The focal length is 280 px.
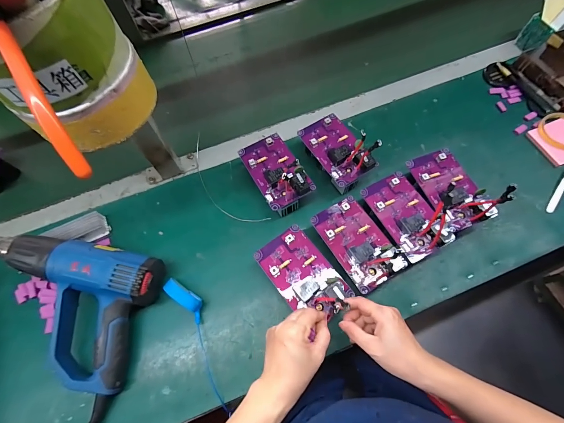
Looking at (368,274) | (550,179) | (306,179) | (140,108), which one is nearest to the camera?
(140,108)

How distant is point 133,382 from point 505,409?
461mm

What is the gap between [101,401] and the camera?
392 mm

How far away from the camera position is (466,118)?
583mm

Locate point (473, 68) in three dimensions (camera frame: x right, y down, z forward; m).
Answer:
(0.426, -0.318, 0.628)

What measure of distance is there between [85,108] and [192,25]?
0.667 metres

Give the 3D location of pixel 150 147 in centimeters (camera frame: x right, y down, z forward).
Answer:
(-21.7, -10.7, 46.7)

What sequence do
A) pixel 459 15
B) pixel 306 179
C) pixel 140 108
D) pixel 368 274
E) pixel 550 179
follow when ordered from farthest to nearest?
pixel 459 15 > pixel 550 179 > pixel 306 179 > pixel 368 274 > pixel 140 108

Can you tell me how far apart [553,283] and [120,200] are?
138.9 centimetres

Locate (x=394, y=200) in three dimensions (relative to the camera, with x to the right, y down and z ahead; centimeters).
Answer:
(18.2, -1.8, 45.7)

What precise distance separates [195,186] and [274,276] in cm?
24.8

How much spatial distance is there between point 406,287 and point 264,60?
23.68 inches

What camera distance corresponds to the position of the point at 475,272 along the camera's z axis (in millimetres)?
459

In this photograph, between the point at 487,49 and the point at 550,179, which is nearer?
the point at 550,179

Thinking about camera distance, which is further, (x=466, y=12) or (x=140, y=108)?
(x=466, y=12)

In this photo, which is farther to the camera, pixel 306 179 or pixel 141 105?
pixel 306 179

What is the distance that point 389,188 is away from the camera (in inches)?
18.43

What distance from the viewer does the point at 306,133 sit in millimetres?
522

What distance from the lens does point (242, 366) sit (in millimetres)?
421

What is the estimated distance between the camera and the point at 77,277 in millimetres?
409

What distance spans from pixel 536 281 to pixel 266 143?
1.169 m

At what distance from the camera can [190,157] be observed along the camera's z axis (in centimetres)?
57.3

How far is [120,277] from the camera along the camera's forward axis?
0.408 m
